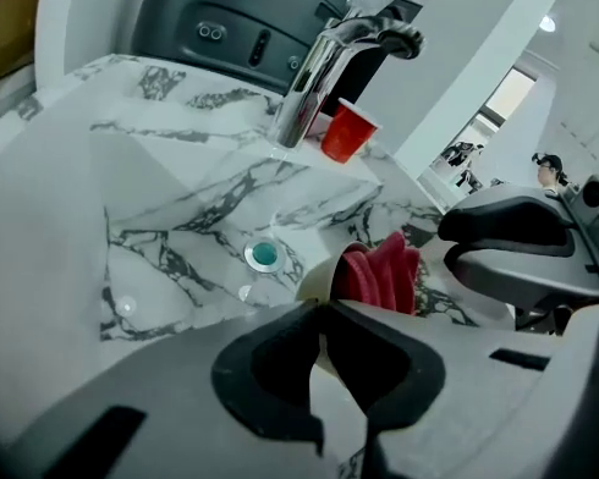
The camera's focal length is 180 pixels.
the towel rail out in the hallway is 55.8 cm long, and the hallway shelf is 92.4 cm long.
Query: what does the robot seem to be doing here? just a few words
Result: handling a cloth at a sink
Query: Tell me the distance between the surface at (445, 315) and the marble bench at (172, 121). Report lengths in millimeters. Answer in JSON.
Result: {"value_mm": 421}
Query: Can you tell how far the surface at (205, 309) is from the camera in millimeters? Answer in JSON.
Result: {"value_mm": 192}
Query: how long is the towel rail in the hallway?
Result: the towel rail in the hallway is 55.8 cm long.
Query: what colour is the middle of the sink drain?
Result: the middle of the drain is teal.
Query: In terms of depth, which comes first from the camera: the surface at (333, 100) or the marble bench at (172, 121)? Answer in JSON.
Result: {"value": "marble bench at (172, 121)"}
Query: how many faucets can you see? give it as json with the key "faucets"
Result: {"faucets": 1}
